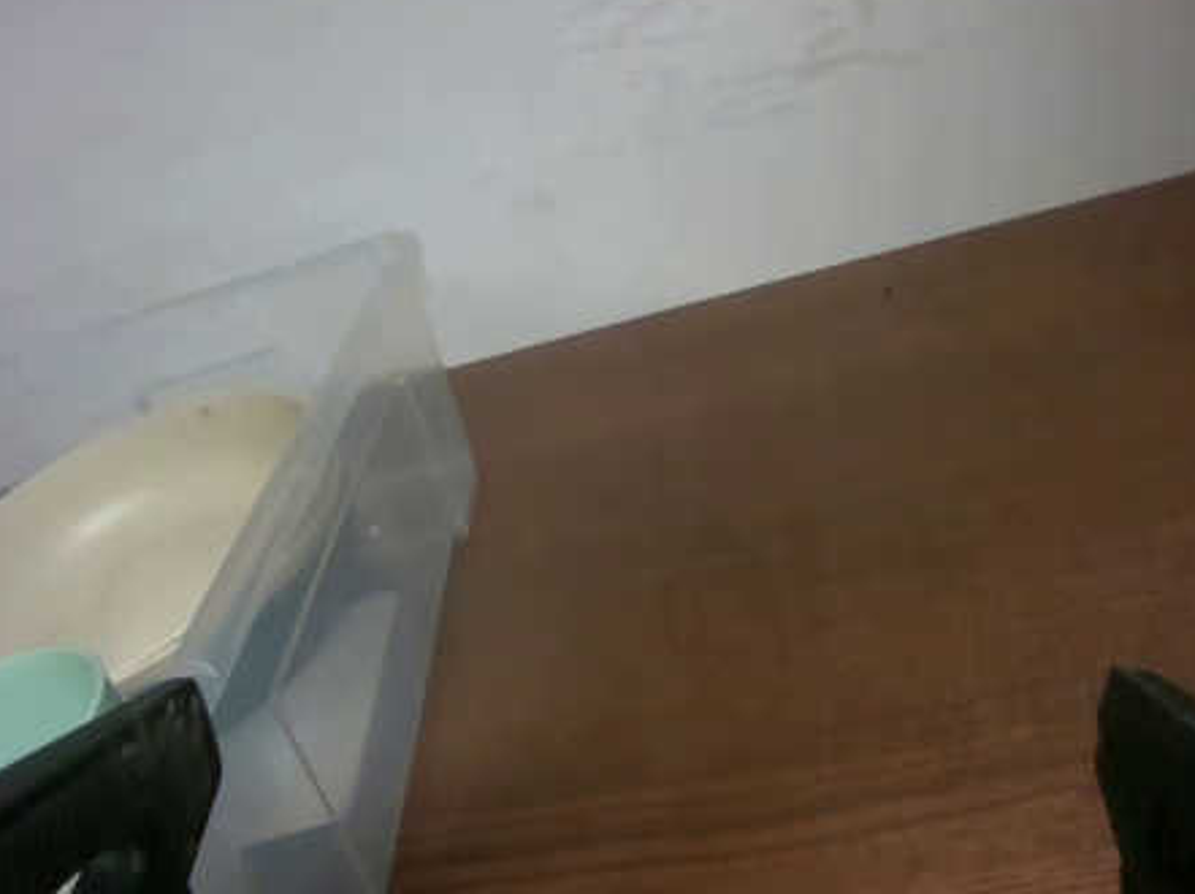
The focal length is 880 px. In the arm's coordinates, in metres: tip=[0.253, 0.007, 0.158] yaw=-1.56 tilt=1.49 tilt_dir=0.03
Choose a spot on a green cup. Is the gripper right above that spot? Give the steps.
Green cup: at (36, 692)
Where the gripper would land: below the image
Error right in the image ≈ -0.172 m
Error up in the image ≈ 0.090 m
Image right, in the arm's axes = (cos(yaw), sin(yaw)) = (cos(-1.56), sin(-1.56)) = (0.011, -1.000)
Image up, in the arm's axes = (-sin(yaw), cos(yaw)) = (1.000, 0.011)
Move = error right * image right + error up * image up = -0.172 * (0.011, -1.000) + 0.090 * (1.000, 0.011) = (0.088, 0.173) m
Target = tip + move = (0.253, 0.007) + (0.088, 0.173) = (0.341, 0.180) m
Length of the move = sqrt(0.088^2 + 0.173^2) = 0.194 m
Lined up (within 0.02 m)? 0.194 >= 0.02, so no
